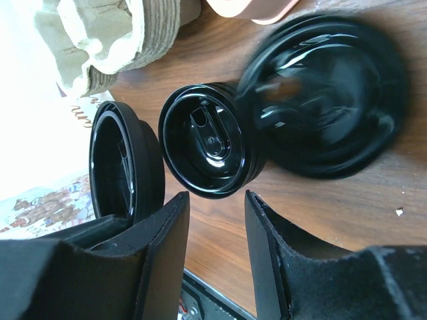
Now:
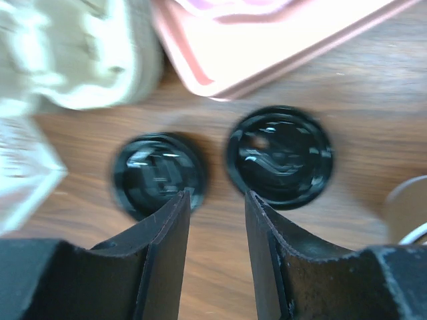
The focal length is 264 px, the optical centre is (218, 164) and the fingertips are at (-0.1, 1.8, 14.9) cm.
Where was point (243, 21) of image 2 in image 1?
out of view
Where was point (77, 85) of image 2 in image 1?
[111, 45]
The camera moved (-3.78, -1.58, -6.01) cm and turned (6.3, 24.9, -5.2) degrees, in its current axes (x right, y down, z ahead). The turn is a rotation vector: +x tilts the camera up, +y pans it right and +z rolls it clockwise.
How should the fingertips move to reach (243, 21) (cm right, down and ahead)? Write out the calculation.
Match in image 1: out of view, so can't triangulate
Depth ≈ 19.8 cm
Right of the camera = (x - centre x) * depth / focal length = (243 - 218) * 19.8 / 264 = 1.9 cm
Down from the camera = (y - centre y) * depth / focal length = (21 - 164) * 19.8 / 264 = -10.7 cm
Offset = (right, down, depth) - fingertips = (1.9, -10.7, 19.8) - (-0.1, 1.8, 14.9) = (2.0, -12.5, 4.9) cm
If I closed now, would that point be between the fingertips? no
